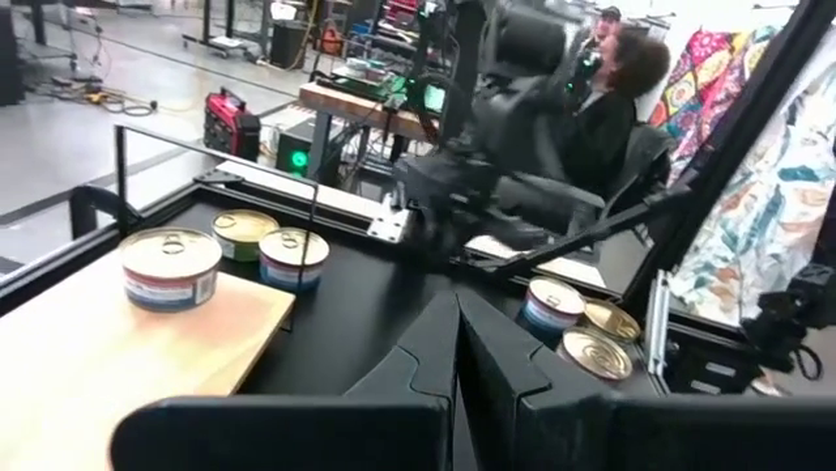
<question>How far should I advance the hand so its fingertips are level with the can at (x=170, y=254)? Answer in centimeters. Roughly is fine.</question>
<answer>27 cm</answer>
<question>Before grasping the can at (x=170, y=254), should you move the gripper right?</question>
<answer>No</answer>
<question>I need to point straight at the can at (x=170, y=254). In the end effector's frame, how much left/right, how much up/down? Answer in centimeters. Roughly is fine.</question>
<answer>Left 25 cm, then down 9 cm</answer>
